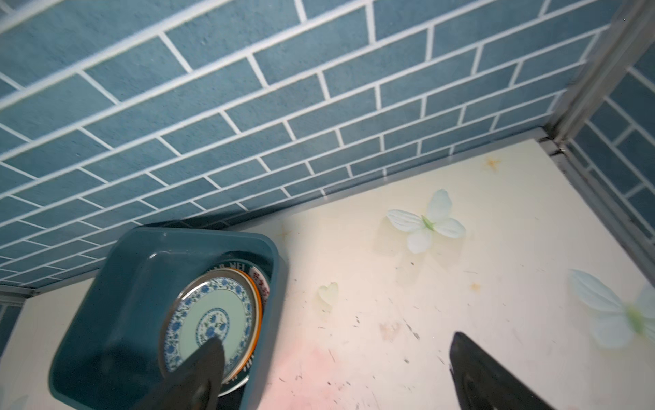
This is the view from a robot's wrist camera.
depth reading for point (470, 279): 32.6 centimeters.
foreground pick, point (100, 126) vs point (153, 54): Point (153, 54).
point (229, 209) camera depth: 44.7 centimeters.
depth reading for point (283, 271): 36.0 centimeters.
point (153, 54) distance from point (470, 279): 44.5 centimeters.
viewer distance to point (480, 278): 32.3 centimeters.
